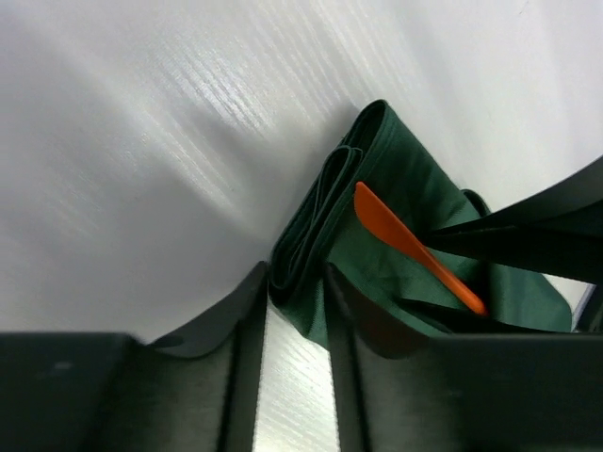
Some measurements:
<question>What distance is there between point 88,59 and point 323,233? I need it in centimeters. Say it as you would aloud.</question>
<answer>Nine centimetres.</answer>
<question>What's the z-distance of point 261,304 from the camera? I need it in centimeters. Say it as you would aloud.</question>
<answer>Eleven centimetres.</answer>
<question>what's the real distance point 257,16 to point 261,304
I need it in centimeters. Say it as you would aloud.</question>
<answer>Ten centimetres.</answer>
<question>How far is point 323,233 from where the picture was taken? I need it in centimeters. Say it as you would aloud.</question>
<answer>Fourteen centimetres.</answer>
